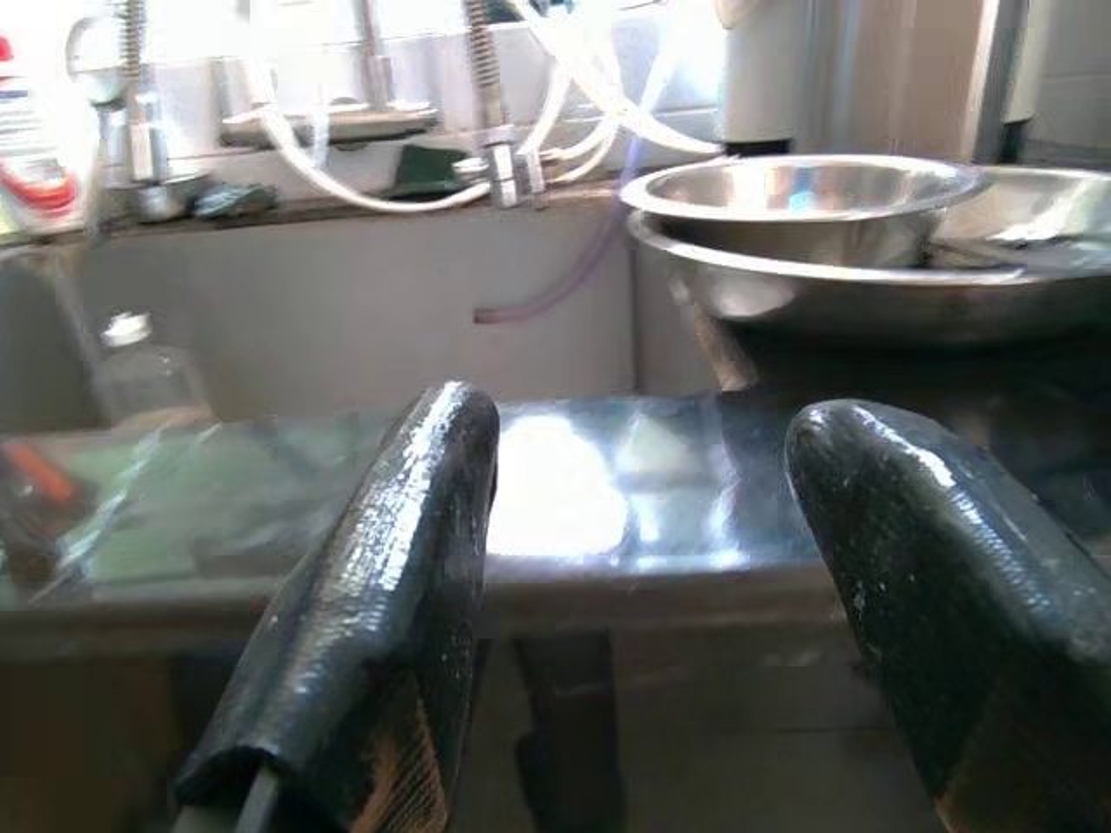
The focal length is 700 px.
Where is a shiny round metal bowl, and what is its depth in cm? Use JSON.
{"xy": [950, 308], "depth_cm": 19.3}
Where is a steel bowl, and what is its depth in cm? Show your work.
Location: (846, 217)
Endpoints: (644, 211), (943, 211)
Size in the image = 943 - 644 = 299 px
Actual size ≈ 9.4 cm
Depth = focal length * actual size / size in the image = 700 * 9.4 / 299 = 22.0 cm
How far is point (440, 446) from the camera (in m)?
0.078
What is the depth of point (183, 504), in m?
0.159
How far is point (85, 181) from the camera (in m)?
0.603
